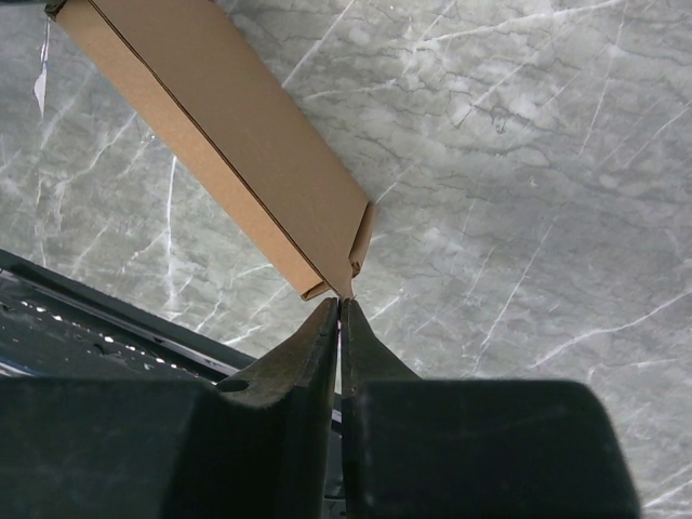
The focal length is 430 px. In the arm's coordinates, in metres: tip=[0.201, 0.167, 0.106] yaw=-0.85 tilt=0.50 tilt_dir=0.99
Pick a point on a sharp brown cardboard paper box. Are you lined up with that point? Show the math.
Sharp brown cardboard paper box: at (174, 56)
Spot straight below the gripper: (346, 289)
Gap right in the picture ≈ -0.062 m
Gap up in the picture ≈ 0.082 m
Picture right, in the arm's axes = (cos(yaw), sin(yaw)) = (cos(-0.85), sin(-0.85)) = (0.660, -0.751)
Picture up, in the arm's axes = (-sin(yaw), cos(yaw)) = (0.751, 0.660)
Move = gap right × picture right + gap up × picture up = -0.062 × (0.660, -0.751) + 0.082 × (0.751, 0.660) = (0.021, 0.101) m
Goal = tip + move = (0.201, 0.167) + (0.021, 0.101) = (0.222, 0.268) m
Distance to move = √(0.021² + 0.101²) = 0.103 m
Lined up (within 0.02 m)? 0.103 ≥ 0.02, so no
